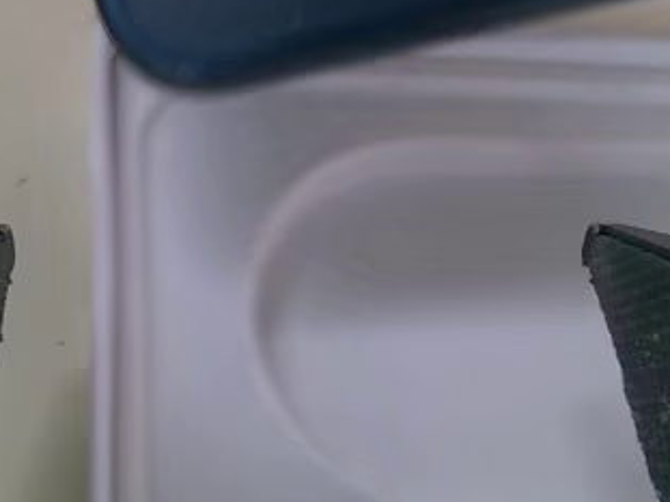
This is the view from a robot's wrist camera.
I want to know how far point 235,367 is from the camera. 140 mm
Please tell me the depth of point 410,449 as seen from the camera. 143 mm
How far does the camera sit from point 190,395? 136 mm
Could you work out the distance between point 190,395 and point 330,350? 25 mm
